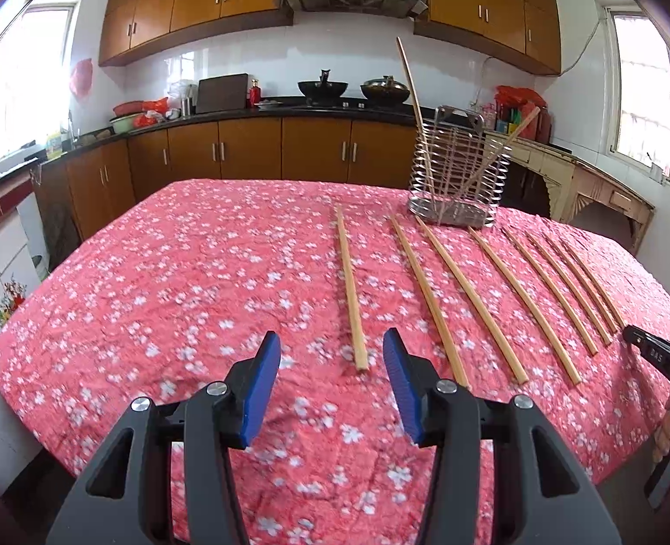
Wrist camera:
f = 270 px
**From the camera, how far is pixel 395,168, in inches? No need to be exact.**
Around 55 in.

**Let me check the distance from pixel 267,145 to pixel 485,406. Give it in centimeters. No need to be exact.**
Around 152 cm.

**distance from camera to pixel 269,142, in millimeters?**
Around 1318 mm.

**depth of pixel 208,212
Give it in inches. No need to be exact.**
I'd estimate 13 in.

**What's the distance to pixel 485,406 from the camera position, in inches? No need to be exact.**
That's 3 in.

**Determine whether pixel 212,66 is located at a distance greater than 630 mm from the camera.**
Yes.

